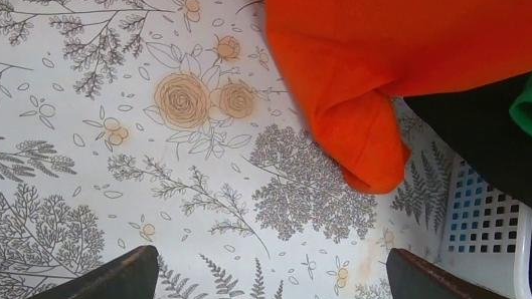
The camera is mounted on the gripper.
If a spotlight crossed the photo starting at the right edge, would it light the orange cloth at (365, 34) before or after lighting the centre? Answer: before
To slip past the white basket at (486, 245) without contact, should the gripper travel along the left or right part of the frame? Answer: left
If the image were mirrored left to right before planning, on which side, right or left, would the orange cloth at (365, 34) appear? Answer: left
